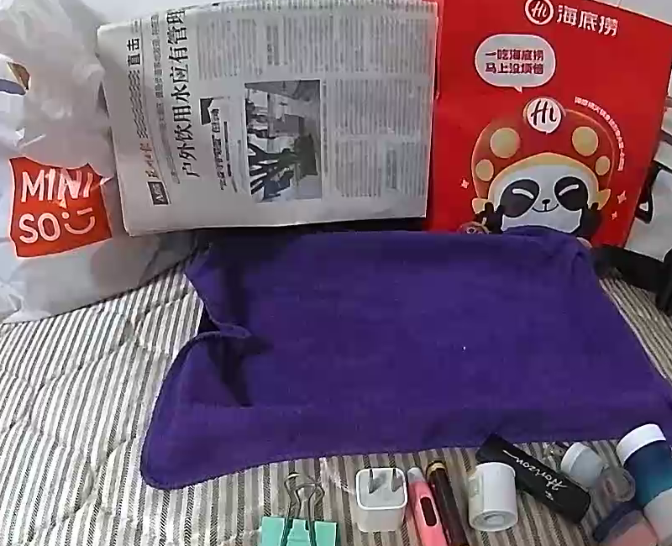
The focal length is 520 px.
Pick the farther one: the surface at (370, 362) or the surface at (264, 183). Answer in a sentence.

I'd go with the surface at (264, 183).

Identify whichever of the surface at (202, 123) and the surface at (445, 413) lies farther from the camera. Tell me briefly.

The surface at (202, 123), by depth.

How far away from the viewer does the surface at (146, 255) sit (mm)? A rough figure will do. Tell me briefly.

Around 450 mm.

Give the depth of the surface at (280, 100) relative to the camera. [mm] A rough figure will do. Tell me briefly.

Depth: 411 mm.

How far does the surface at (473, 286) lie from the point of view of this shot (mm)? A rough figure will do. Answer in a sentence.

It's about 455 mm away.

